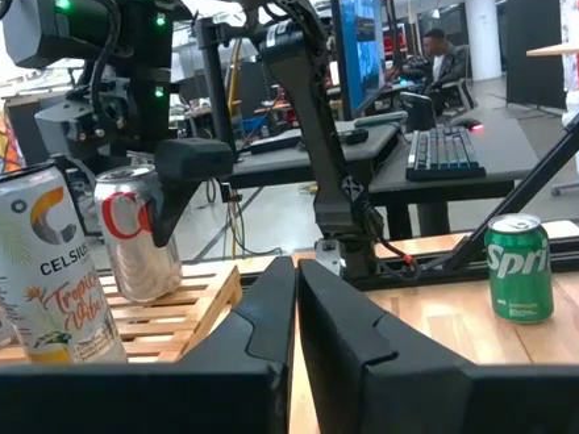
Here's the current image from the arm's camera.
The distance from the camera to the green can at pixel (517,237) is 48.0 centimeters.
The tall white can at pixel (20,211) lies at roughly 23.8 centimeters from the camera.
The object referred to as the green can at pixel (517,237) is roughly 12.8 centimeters long.
